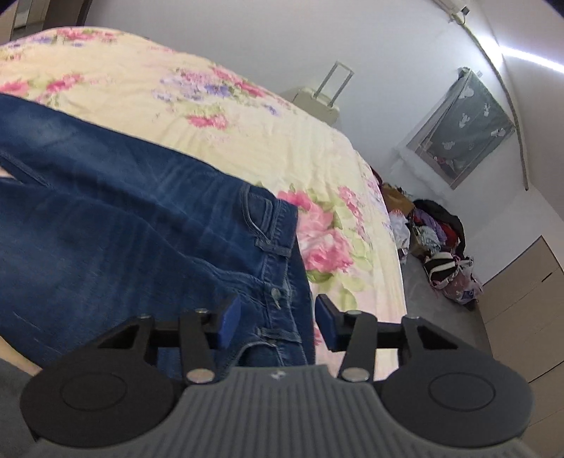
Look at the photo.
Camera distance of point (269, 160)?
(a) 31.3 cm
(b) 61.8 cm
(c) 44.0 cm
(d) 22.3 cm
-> b
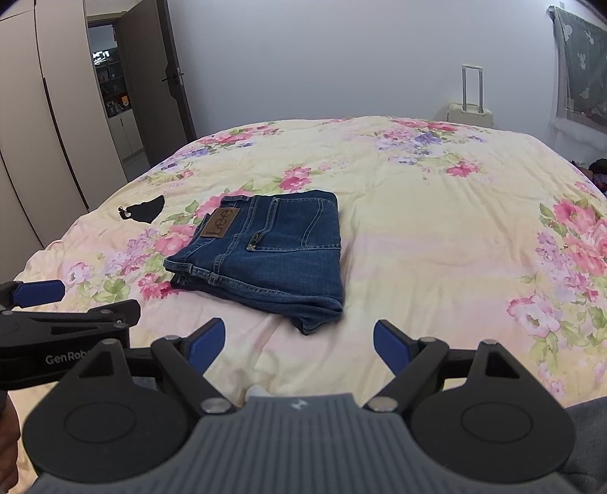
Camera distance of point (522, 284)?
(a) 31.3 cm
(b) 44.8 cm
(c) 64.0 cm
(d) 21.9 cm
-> a
